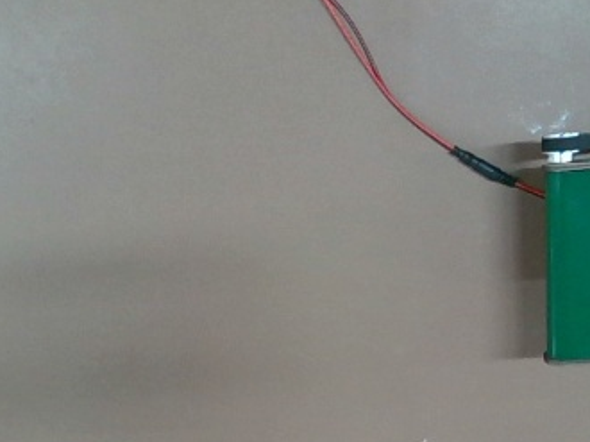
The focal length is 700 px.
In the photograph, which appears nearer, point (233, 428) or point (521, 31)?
point (521, 31)

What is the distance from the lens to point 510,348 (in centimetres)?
60.5

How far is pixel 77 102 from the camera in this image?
1.966 feet

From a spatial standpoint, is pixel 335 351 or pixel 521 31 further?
pixel 335 351

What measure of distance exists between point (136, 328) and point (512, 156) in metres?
0.361

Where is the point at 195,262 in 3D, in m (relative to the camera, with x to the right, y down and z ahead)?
(-0.087, 0.037, 0.614)

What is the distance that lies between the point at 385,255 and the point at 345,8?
0.205 meters

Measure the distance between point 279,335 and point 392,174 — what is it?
17.4 cm

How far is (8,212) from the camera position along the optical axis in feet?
2.030

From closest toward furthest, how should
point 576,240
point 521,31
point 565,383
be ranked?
point 576,240, point 521,31, point 565,383

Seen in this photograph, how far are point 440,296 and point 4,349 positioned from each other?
404 mm

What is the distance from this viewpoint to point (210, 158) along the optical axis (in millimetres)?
599

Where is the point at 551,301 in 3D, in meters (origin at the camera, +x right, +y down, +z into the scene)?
(0.200, 0.063, 0.531)

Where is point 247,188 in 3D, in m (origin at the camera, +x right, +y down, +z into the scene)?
(-0.040, -0.026, 0.600)

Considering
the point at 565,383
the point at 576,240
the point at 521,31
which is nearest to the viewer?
the point at 576,240

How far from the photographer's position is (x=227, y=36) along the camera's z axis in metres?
0.582

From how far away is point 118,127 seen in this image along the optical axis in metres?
0.600

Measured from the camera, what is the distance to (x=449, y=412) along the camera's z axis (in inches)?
24.38

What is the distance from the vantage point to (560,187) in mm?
514

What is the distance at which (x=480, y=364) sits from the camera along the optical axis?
0.610 metres

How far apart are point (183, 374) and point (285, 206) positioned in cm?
18.3

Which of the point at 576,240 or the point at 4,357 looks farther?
the point at 4,357

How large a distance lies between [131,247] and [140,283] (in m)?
0.033
